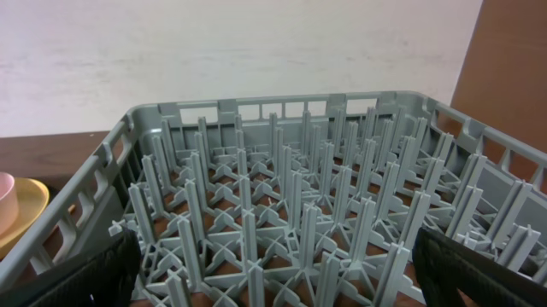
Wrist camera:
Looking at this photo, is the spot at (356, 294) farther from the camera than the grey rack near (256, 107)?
No
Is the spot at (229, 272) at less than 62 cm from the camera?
Yes
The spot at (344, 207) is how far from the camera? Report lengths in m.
0.312 m
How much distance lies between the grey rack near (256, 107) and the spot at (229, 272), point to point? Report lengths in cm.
30.6 cm
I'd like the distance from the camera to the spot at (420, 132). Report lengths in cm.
44.0 cm
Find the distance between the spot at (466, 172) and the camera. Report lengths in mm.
344 mm
